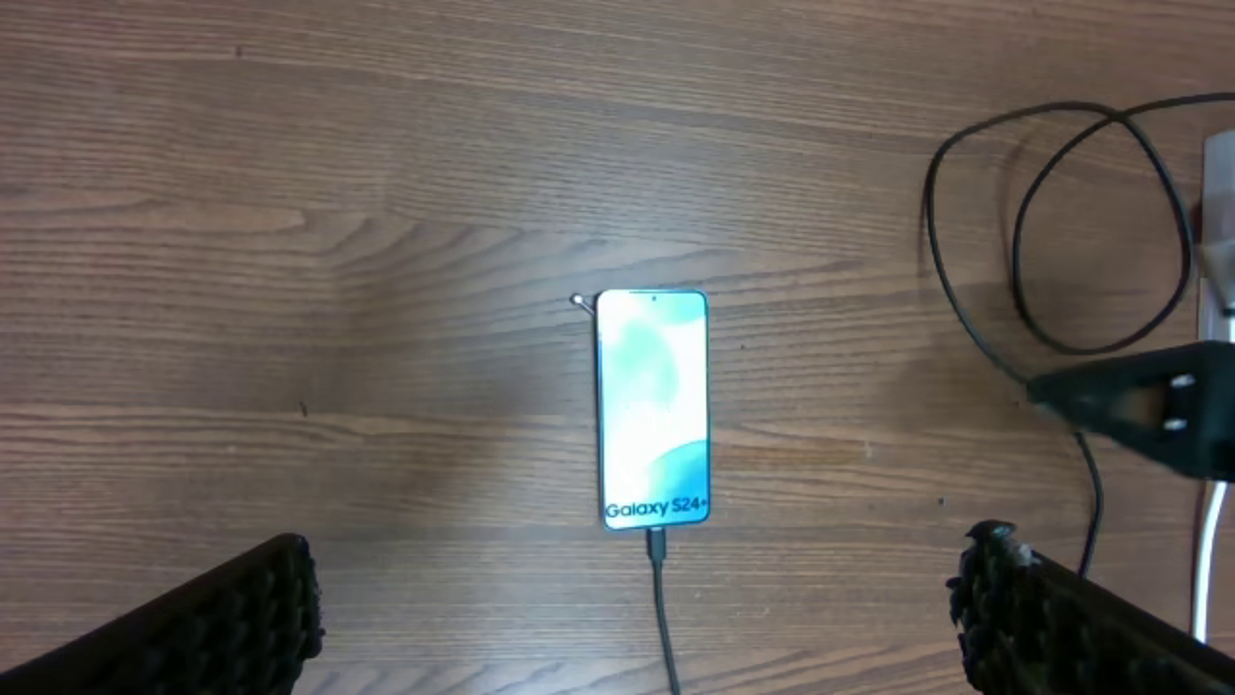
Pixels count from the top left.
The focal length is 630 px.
What's the end-to-end length of the phone located at (655, 406) in centimeters? Roughly 15.6 cm at its longest.
To grasp the phone located at (655, 406), what opening width is needed in centimeters? Close to 7.3 cm.
Guess how far the phone located at (655, 406) is from the lens. Give it in centimeters. 41.6 cm from the camera.
How much distance separates the camera from the charger located at (662, 628) in centimeters? Around 43.0 cm.
